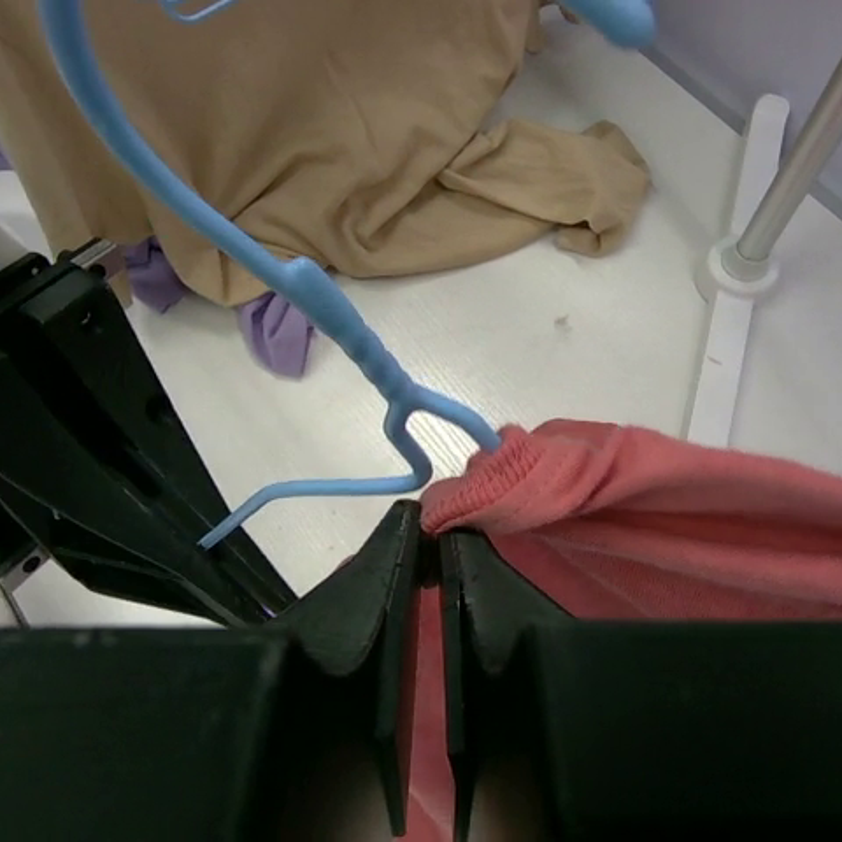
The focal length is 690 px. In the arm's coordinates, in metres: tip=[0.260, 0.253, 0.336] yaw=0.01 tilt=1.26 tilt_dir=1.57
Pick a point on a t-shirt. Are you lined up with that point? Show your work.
T-shirt: pixel (718, 518)
Spot straight below the gripper: (429, 515)
Gap right in the image ≈ 0.074 m
Gap up in the image ≈ 0.006 m
Image right, in the arm's axes = (cos(yaw), sin(yaw)) = (cos(0.01), sin(0.01)) = (1.000, 0.010)
Image up, in the arm's axes = (-sin(yaw), cos(yaw)) = (-0.010, 1.000)
Move = gap right · image right + gap up · image up = 0.074 · (1.000, 0.010) + 0.006 · (-0.010, 1.000) = (0.074, 0.007) m
Target = tip + move = (0.260, 0.253) + (0.074, 0.007) = (0.334, 0.260) m
Length of the move = √(0.074² + 0.007²) = 0.074 m
Lined up (within 0.02 m)? 0.074 ≥ 0.02, so no
